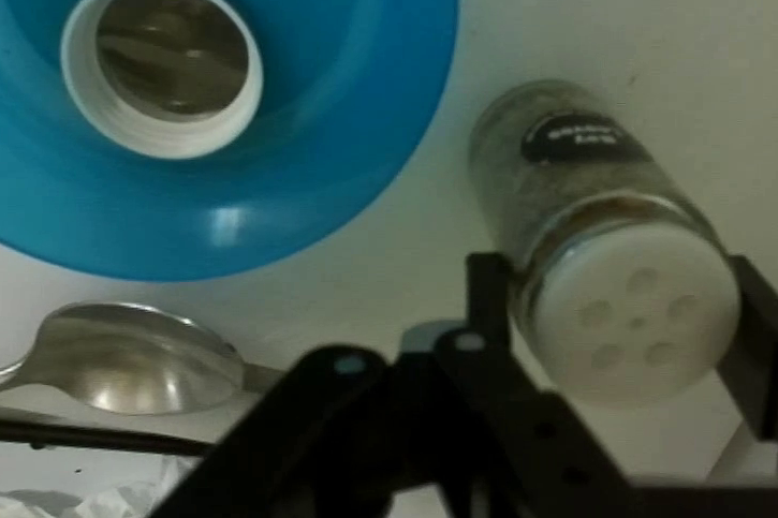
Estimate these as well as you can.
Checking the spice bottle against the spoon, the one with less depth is the spice bottle.
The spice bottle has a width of four centimetres.
